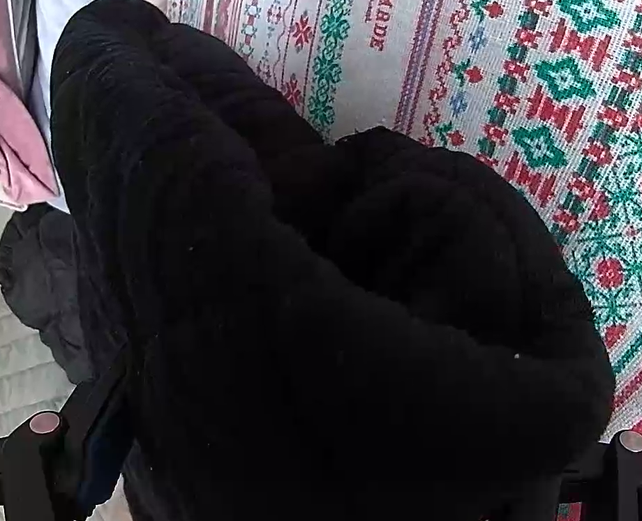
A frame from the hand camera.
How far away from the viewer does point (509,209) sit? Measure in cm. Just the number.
8.9

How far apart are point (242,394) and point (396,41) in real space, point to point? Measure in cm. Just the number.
11.6

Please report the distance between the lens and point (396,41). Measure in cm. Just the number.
12.7

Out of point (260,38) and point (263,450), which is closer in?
point (263,450)

